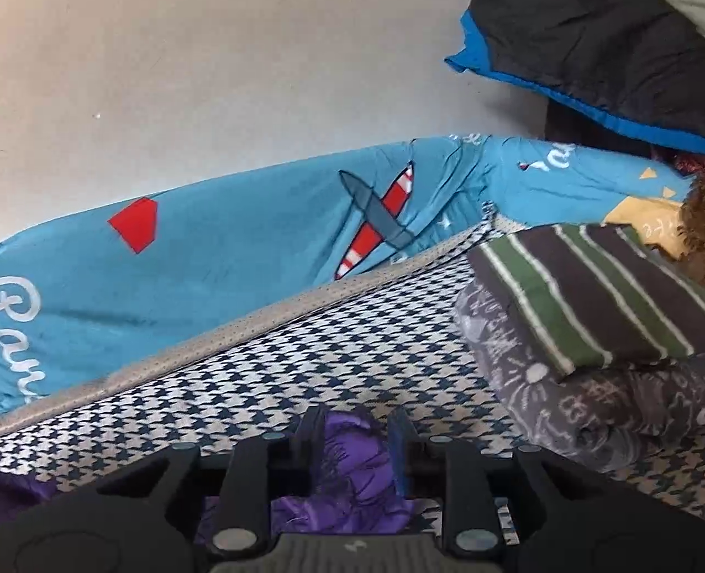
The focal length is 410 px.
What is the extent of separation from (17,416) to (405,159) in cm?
59.5

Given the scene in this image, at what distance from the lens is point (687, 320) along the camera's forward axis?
0.23m

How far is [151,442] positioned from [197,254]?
217 millimetres

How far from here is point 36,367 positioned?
1.130ft

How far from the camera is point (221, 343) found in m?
0.42

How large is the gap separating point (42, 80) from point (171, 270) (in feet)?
1.00

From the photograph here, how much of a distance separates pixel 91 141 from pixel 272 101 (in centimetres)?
24.9

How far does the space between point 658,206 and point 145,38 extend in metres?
0.68

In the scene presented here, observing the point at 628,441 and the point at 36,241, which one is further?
the point at 36,241

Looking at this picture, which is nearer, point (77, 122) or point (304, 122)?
point (77, 122)

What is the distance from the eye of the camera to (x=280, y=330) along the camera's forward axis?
449mm

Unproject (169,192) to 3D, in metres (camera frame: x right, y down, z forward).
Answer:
(-0.212, -0.112, 0.439)

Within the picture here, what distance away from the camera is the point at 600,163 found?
48.9 cm

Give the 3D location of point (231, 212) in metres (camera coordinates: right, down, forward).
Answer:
(-0.140, -0.087, 0.459)

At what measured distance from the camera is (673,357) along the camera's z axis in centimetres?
21.3

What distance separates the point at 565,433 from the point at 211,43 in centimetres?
56.8

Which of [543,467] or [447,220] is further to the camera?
[447,220]

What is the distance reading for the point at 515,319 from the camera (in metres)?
0.28

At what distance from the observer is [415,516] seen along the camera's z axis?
211mm

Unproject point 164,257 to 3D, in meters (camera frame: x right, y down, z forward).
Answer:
(-0.206, -0.035, 0.419)

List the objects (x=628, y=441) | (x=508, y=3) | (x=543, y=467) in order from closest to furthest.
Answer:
1. (x=543, y=467)
2. (x=628, y=441)
3. (x=508, y=3)

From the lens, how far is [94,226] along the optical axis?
38.5 centimetres

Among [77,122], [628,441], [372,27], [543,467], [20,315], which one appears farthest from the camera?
[372,27]
